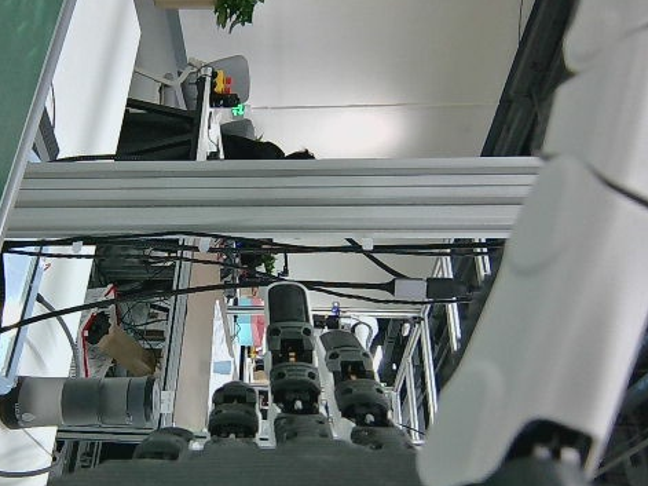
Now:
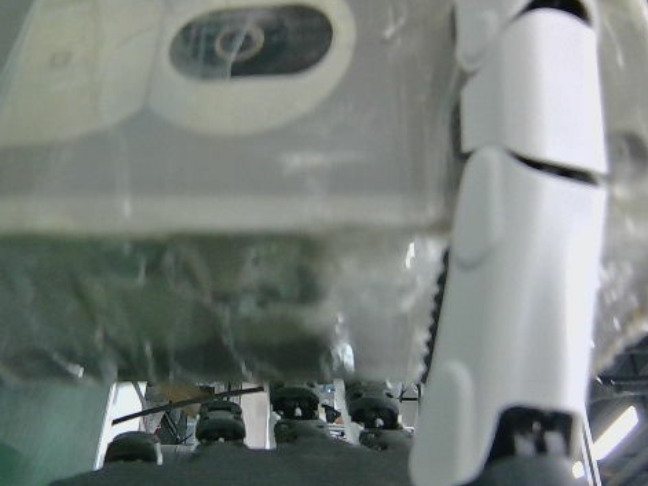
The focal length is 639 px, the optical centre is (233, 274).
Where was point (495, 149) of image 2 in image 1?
moved
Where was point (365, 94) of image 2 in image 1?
out of view
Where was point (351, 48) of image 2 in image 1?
out of view
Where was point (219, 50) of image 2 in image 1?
out of view
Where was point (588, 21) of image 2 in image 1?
out of view
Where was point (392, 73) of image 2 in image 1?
out of view
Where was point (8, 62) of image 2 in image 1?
out of view
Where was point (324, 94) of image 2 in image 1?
out of view
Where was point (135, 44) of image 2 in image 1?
out of view
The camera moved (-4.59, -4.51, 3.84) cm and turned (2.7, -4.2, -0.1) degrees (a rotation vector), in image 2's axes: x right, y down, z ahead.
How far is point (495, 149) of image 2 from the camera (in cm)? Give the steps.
In image 1: it moved, so can't triangulate
Estimated depth: about 9.2 cm
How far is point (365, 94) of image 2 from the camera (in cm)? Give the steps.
In image 1: out of view, so can't triangulate
Estimated depth: about 12.3 cm
